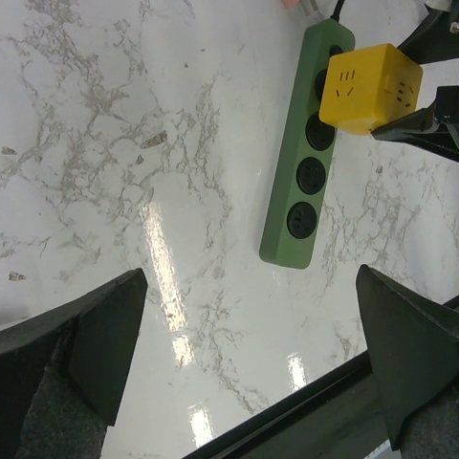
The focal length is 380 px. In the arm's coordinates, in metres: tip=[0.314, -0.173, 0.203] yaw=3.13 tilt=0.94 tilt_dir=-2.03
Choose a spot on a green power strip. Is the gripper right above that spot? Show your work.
Green power strip: at (307, 150)
Where the gripper would land: (134, 241)
Offset right in the picture ≈ 0.160 m
Offset up in the picture ≈ 0.084 m
Picture right, in the arm's axes = (cos(yaw), sin(yaw)) = (cos(3.13), sin(3.13)) = (-1.000, 0.012)
Picture up, in the arm's axes = (-sin(yaw), cos(yaw)) = (-0.012, -1.000)
Move = offset right × picture right + offset up × picture up = 0.160 × (-1.000, 0.012) + 0.084 × (-0.012, -1.000) = (-0.161, -0.082) m
Goal = tip + move = (0.314, -0.173) + (-0.161, -0.082) = (0.153, -0.255) m
Length of the move = √((-0.161)² + (-0.082)²) = 0.181 m
Lined up (within 0.02 m)? 0.181 ≥ 0.02, so no
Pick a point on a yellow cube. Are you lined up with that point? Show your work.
Yellow cube: at (373, 83)
Where the gripper would land: (134, 241)
Offset right in the picture ≈ 0.162 m
Offset up in the picture ≈ 0.126 m
Picture right, in the arm's axes = (cos(yaw), sin(yaw)) = (cos(3.13), sin(3.13)) = (-1.000, 0.012)
Picture up, in the arm's axes = (-sin(yaw), cos(yaw)) = (-0.012, -1.000)
Move = offset right × picture right + offset up × picture up = 0.162 × (-1.000, 0.012) + 0.126 × (-0.012, -1.000) = (-0.164, -0.124) m
Goal = tip + move = (0.314, -0.173) + (-0.164, -0.124) = (0.150, -0.297) m
Length of the move = √((-0.164)² + (-0.124)²) = 0.206 m
Lined up (within 0.02 m)? 0.206 ≥ 0.02, so no
